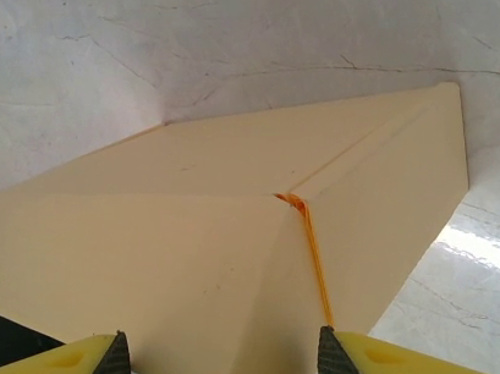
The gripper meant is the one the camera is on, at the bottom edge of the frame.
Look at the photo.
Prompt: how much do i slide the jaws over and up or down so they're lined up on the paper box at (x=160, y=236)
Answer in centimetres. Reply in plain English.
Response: Go 1.5 centimeters left and 1.0 centimeters up.

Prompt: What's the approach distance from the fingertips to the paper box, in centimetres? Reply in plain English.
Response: The paper box is 2.8 centimeters ahead.

